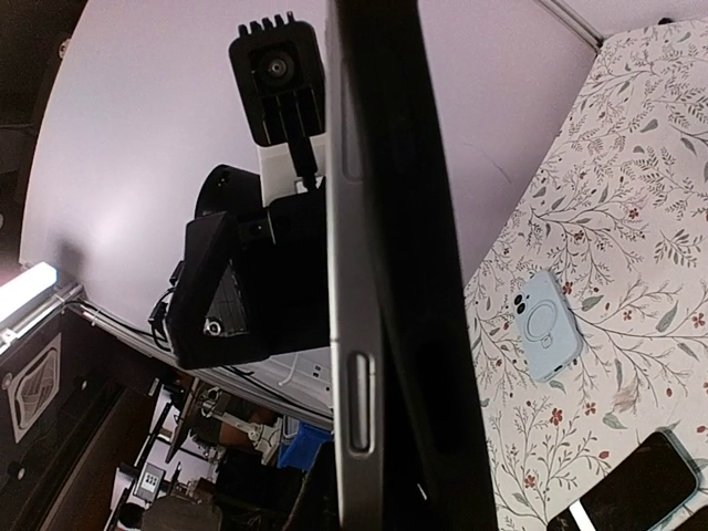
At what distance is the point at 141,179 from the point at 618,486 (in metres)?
0.832

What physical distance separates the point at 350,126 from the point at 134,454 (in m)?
5.002

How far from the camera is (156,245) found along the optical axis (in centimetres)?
68.0

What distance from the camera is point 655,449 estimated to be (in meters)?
0.218

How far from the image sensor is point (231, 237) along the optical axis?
0.139m

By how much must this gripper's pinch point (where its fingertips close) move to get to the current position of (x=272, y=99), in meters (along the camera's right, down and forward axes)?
(-0.036, -0.120, 0.050)

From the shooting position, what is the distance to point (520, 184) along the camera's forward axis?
0.682 metres

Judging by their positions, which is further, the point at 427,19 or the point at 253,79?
the point at 427,19

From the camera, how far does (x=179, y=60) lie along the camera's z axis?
1.831ft

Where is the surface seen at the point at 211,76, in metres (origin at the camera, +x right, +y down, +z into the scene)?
(-0.253, -0.329, 0.576)

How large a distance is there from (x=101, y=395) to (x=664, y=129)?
5523 mm

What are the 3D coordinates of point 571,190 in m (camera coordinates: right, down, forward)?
(0.321, -0.109, 0.492)

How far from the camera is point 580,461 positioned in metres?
0.290

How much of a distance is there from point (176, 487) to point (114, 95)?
3.404 meters

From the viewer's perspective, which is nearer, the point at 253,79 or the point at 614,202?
the point at 253,79

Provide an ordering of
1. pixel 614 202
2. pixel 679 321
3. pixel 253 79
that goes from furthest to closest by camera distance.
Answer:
1. pixel 614 202
2. pixel 679 321
3. pixel 253 79

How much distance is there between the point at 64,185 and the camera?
618 mm

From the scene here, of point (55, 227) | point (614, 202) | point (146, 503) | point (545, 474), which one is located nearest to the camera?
point (545, 474)

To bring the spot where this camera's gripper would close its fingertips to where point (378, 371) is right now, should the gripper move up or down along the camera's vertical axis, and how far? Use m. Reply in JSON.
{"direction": "up", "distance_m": 0.036}

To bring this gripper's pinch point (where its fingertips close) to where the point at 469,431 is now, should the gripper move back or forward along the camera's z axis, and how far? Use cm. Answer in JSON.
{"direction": "back", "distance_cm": 3.9}

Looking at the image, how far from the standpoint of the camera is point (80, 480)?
3.042 meters

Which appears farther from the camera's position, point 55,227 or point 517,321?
point 55,227

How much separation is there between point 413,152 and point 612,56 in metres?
0.705

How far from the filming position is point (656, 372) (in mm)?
259

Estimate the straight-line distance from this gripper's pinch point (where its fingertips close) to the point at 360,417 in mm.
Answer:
44

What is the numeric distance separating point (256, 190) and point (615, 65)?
62.1 cm

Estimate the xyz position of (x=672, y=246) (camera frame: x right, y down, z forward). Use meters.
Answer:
(0.324, -0.018, 0.292)
